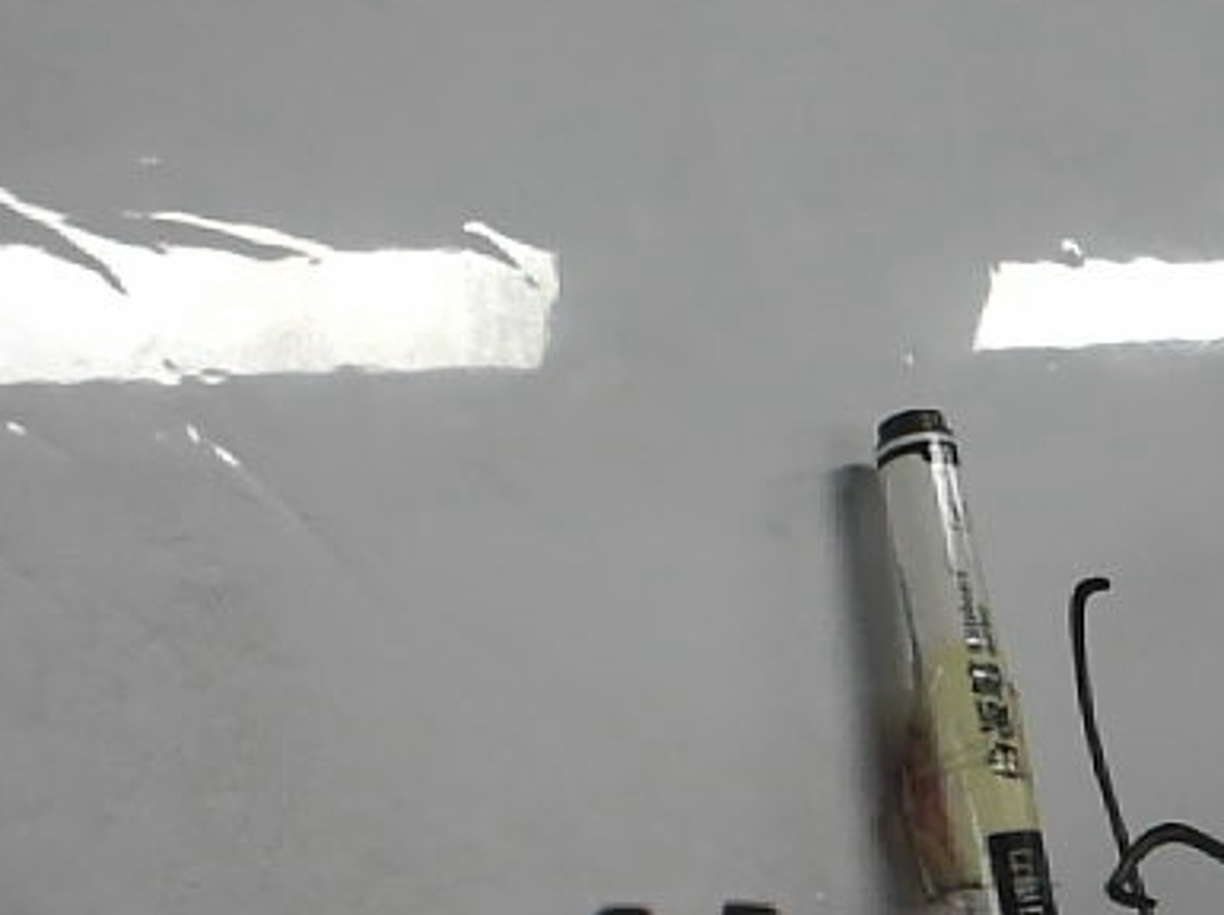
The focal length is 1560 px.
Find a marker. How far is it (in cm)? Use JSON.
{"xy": [977, 827], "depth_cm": 26.4}
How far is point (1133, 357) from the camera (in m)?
0.340
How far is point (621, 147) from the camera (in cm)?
28.4
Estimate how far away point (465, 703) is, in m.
0.241
